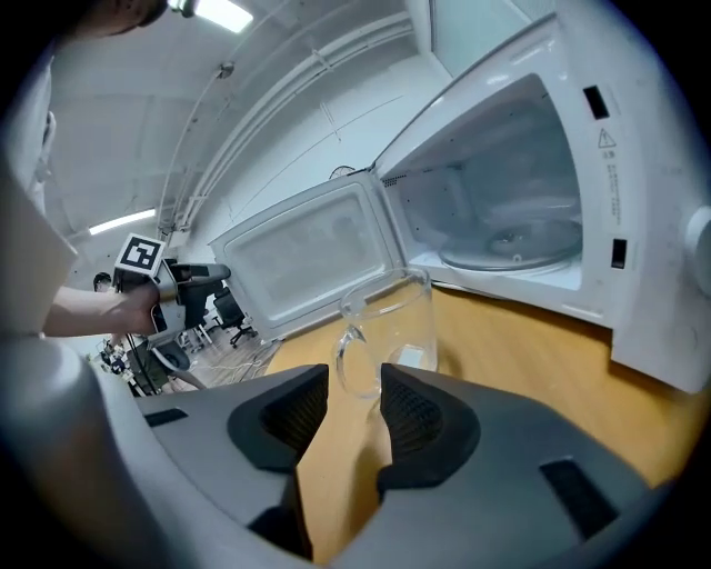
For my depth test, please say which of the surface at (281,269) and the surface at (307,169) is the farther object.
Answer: The surface at (307,169) sits farther back.
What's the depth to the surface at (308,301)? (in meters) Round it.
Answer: Close to 0.3 metres.
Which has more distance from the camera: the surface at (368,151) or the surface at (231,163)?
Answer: The surface at (231,163) is deeper.
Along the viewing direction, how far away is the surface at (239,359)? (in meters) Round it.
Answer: It's 1.9 metres away.
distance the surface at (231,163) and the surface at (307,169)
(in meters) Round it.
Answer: About 1.3 metres apart.
